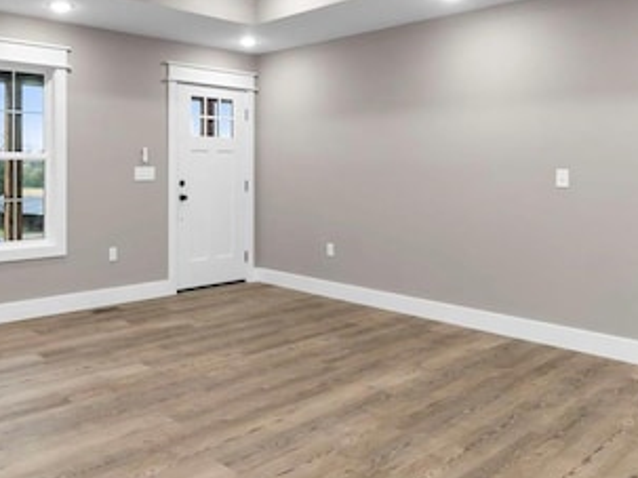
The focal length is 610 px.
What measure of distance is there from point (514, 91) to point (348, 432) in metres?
2.98

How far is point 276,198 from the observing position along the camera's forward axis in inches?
260

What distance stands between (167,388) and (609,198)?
316 cm

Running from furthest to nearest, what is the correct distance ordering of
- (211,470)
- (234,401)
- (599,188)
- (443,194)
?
(443,194), (599,188), (234,401), (211,470)

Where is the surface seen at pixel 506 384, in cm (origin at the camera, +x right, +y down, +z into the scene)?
(106, 82, 396)

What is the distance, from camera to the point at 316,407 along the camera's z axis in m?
3.44

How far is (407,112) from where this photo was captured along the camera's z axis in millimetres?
5458

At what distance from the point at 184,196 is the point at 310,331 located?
201 cm

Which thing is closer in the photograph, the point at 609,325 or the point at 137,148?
the point at 609,325

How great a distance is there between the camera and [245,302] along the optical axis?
5.79 m

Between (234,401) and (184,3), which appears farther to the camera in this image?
(184,3)

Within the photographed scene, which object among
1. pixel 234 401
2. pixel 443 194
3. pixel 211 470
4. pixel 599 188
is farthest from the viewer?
pixel 443 194

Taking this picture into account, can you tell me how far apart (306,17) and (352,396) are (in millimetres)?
3084

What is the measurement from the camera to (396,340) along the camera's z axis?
4.79 meters

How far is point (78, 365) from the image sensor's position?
152 inches

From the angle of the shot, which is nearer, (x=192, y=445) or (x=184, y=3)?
(x=192, y=445)

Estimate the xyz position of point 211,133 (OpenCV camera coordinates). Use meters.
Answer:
(-1.14, -1.11, 6.27)

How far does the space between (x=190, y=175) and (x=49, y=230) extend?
1544mm

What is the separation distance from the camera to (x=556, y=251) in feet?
15.6

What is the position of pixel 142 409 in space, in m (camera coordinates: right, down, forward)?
(-0.94, 0.88, 3.26)

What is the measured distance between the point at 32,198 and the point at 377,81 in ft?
10.7

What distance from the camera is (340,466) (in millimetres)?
2828

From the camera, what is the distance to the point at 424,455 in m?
2.99
